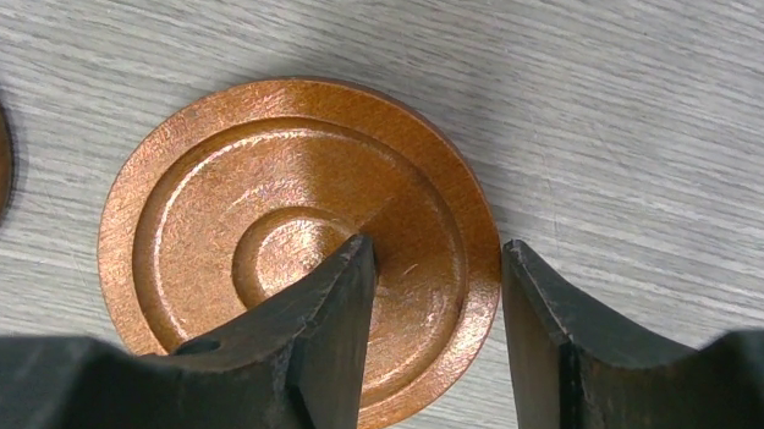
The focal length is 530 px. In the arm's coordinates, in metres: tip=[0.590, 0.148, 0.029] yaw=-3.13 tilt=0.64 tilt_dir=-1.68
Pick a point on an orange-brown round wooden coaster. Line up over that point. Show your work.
Orange-brown round wooden coaster: pixel (296, 163)
Where the gripper would land: (436, 249)
Error right in the picture ≈ -0.037 m
Error up in the picture ≈ 0.026 m
Picture right, in the arm's axes = (cos(yaw), sin(yaw)) = (cos(-3.13), sin(-3.13)) = (-1.000, -0.012)
Picture up, in the arm's axes = (-sin(yaw), cos(yaw)) = (0.012, -1.000)
Move = error right × picture right + error up × picture up = -0.037 × (-1.000, -0.012) + 0.026 × (0.012, -1.000) = (0.037, -0.026) m
Goal = tip + move = (0.590, 0.148) + (0.037, -0.026) = (0.627, 0.122) m
Distance to move = √(0.037² + (-0.026)²) = 0.045 m
Lined up before the move (within 0.02 m)? 0.045 ≥ 0.02, so no
